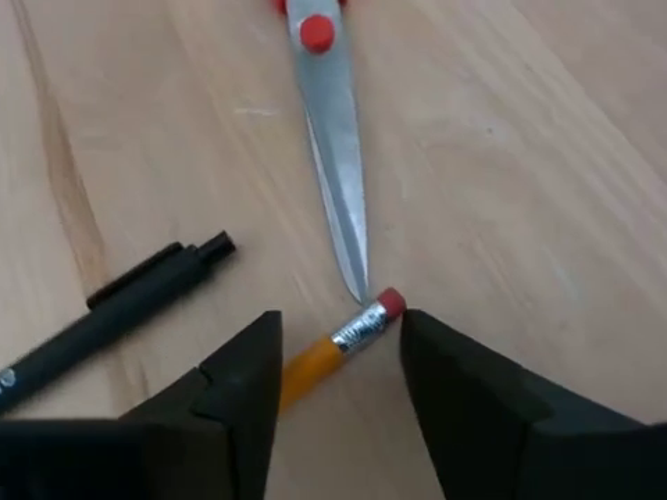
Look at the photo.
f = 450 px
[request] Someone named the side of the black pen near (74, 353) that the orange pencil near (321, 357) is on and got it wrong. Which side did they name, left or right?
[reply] left
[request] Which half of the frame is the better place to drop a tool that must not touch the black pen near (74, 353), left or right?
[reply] right
